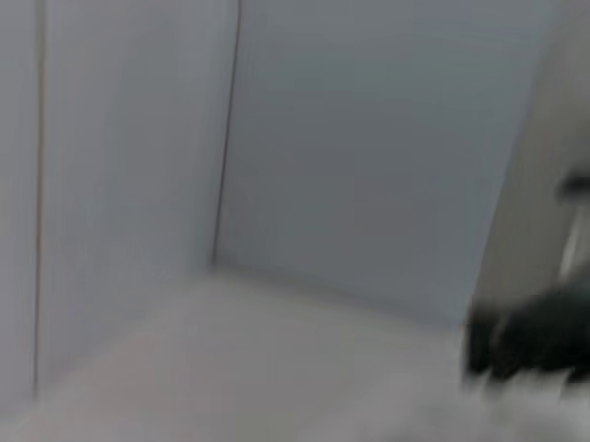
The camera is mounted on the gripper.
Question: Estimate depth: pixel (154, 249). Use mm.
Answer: 639

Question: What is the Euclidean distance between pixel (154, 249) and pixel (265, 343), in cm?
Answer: 18.0

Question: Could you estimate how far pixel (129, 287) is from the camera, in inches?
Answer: 23.9

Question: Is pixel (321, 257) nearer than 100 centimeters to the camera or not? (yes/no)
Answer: yes

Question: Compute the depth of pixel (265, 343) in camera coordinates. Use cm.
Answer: 69.1

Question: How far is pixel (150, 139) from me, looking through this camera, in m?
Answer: 0.583

